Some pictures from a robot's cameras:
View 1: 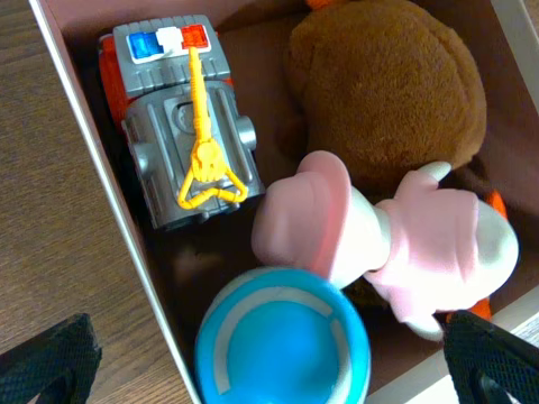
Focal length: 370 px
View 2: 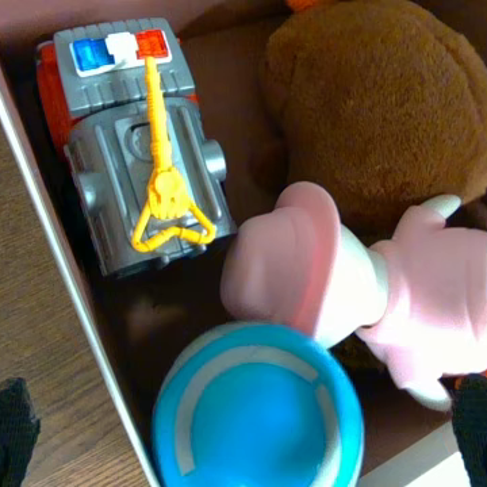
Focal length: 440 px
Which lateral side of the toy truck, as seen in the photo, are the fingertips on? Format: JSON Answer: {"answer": "right"}
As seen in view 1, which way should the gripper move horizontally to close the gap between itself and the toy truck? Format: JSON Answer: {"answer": "left"}
